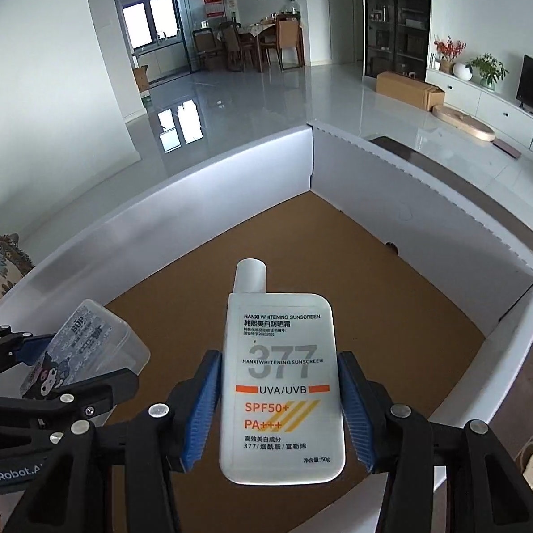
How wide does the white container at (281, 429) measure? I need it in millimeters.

Looks like 46 millimeters.

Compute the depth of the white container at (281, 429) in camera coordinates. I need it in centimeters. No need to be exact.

About 9 centimeters.

